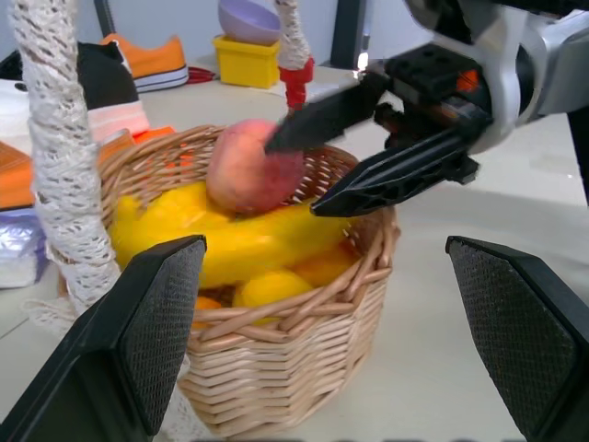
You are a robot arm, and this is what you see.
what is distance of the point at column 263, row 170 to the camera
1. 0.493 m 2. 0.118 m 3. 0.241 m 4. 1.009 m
3.

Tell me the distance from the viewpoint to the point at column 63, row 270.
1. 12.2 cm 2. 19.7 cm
1.

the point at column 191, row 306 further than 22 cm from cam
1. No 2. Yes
1.

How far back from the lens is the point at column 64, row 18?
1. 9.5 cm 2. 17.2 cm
1.

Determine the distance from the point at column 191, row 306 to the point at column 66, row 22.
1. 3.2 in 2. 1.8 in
1.

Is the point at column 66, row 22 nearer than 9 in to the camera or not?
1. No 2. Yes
2.

